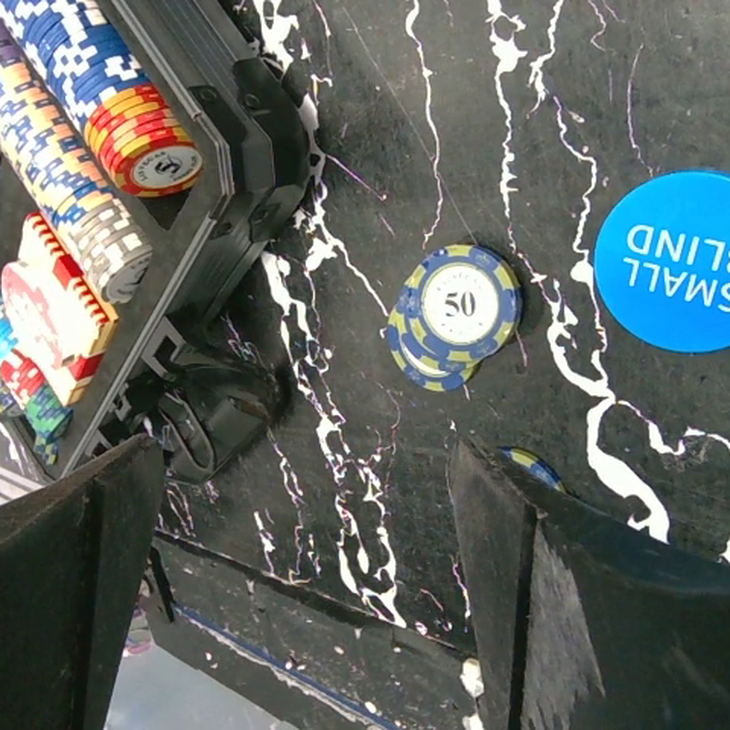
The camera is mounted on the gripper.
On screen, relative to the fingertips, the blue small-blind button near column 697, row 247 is higher.
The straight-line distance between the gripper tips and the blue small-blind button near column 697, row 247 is 11.8 cm.
